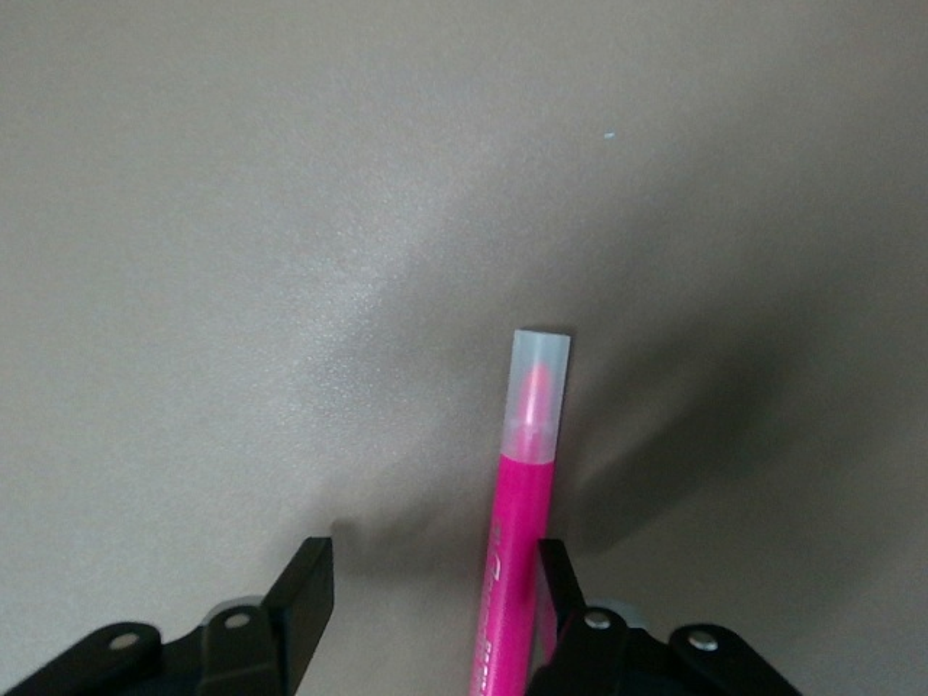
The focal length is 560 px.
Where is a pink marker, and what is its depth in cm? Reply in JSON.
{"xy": [540, 354], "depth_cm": 15.1}
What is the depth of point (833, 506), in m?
0.158
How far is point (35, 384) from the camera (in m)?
0.164
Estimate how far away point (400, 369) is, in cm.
16.0
